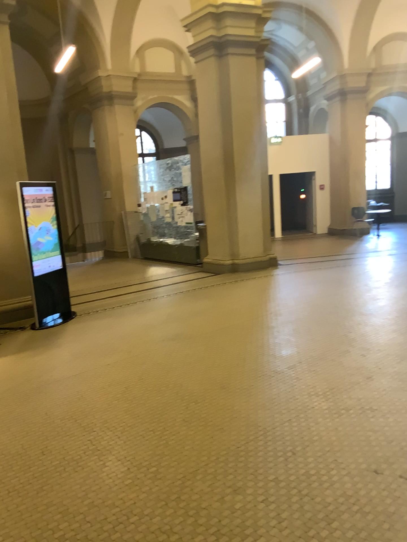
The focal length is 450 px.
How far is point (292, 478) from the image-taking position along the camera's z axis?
7.78 feet

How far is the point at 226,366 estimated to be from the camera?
13.0 ft

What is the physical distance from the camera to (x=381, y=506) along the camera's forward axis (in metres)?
2.13

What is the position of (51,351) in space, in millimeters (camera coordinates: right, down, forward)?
(-1583, 903, 4676)

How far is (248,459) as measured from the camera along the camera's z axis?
8.40ft

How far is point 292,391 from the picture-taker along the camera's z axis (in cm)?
337

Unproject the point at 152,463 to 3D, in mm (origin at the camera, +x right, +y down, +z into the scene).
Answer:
(-288, 1146, 2582)

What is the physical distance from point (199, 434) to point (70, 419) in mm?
976

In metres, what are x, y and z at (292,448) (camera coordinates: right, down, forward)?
(0.53, 1.08, 2.63)

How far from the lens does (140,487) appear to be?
238 cm

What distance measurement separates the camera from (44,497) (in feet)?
7.73

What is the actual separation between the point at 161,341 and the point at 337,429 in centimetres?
237

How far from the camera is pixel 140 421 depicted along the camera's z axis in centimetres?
308

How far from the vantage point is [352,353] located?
158 inches

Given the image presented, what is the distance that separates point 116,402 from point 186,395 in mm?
532
